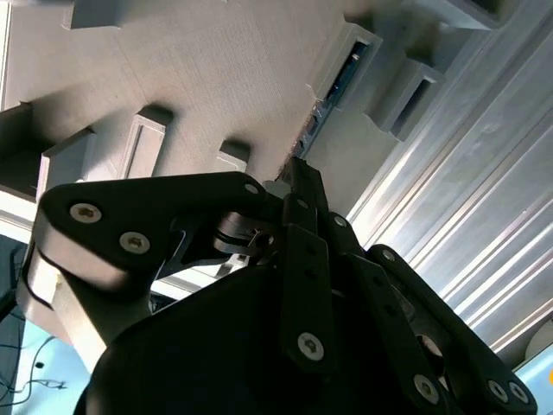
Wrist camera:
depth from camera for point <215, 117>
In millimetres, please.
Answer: 189 millimetres
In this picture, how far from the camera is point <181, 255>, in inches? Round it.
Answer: 4 inches
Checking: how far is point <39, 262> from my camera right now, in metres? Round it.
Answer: 0.08 metres
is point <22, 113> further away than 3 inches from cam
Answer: Yes
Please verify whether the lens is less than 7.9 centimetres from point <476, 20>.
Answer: No
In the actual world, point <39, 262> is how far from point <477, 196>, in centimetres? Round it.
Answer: 23 centimetres
